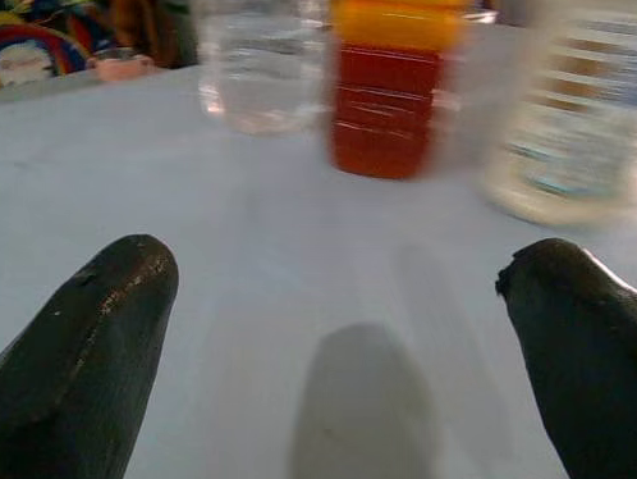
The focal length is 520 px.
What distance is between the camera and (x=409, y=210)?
0.703 feet

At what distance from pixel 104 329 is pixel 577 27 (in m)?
0.17

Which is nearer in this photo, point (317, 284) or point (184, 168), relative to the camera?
point (317, 284)

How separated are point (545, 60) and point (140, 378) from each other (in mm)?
170

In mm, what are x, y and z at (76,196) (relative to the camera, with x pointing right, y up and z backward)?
(-99, 18, -207)

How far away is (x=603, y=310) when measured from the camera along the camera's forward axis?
7.5 centimetres

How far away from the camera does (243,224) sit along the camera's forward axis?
7.75 inches

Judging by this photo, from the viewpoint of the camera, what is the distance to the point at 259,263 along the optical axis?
17.7 centimetres

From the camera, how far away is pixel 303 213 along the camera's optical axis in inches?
8.16

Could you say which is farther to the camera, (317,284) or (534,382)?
(317,284)

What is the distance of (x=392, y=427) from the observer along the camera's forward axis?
0.12m

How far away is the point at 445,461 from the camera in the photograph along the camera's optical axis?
0.12m

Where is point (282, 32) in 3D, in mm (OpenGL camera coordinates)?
(-19, 108, -269)

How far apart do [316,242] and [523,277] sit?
10.1 centimetres

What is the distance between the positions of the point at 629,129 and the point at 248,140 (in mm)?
170

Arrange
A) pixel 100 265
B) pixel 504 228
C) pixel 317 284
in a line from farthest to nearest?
1. pixel 504 228
2. pixel 317 284
3. pixel 100 265

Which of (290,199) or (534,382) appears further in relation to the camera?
(290,199)

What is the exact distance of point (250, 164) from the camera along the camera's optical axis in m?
0.24

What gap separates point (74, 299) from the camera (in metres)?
0.07

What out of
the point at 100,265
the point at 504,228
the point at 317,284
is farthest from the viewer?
the point at 504,228

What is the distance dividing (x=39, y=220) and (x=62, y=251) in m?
0.03

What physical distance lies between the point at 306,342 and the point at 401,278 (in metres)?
0.04

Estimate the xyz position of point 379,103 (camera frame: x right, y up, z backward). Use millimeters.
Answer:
(26, 59, -225)
